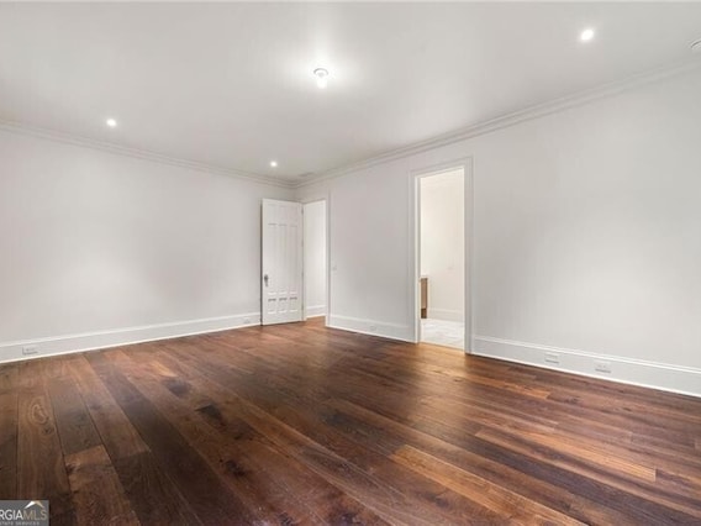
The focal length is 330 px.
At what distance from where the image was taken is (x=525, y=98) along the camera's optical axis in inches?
132

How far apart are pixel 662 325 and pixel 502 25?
9.64 ft

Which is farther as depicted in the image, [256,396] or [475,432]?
[256,396]

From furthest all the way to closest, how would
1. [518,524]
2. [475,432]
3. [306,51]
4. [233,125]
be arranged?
[233,125] → [306,51] → [475,432] → [518,524]

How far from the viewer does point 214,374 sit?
362 centimetres

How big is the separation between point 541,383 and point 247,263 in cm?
514

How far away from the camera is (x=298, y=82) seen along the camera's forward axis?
3.16 metres

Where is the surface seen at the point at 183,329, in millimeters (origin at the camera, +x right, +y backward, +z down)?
(-2726, -5575, 1089)

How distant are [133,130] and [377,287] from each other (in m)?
3.94

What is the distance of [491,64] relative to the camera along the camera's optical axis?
2.81 meters

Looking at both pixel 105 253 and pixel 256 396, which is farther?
pixel 105 253

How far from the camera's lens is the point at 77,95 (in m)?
3.47

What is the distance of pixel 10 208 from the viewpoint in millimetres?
4237

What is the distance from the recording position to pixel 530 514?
4.92 ft

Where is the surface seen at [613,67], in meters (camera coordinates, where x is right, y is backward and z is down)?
(2.34, -2.81, -1.73)

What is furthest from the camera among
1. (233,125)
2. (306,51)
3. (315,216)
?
(315,216)

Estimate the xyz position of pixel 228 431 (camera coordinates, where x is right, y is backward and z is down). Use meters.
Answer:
(-0.85, -2.38, 1.19)

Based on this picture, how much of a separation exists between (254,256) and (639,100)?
592cm

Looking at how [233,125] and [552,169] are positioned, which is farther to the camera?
[233,125]

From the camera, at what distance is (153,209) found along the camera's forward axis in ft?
17.4

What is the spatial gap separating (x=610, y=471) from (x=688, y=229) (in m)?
2.31

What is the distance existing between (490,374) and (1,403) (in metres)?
4.47

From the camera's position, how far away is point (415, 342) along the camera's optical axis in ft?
15.9
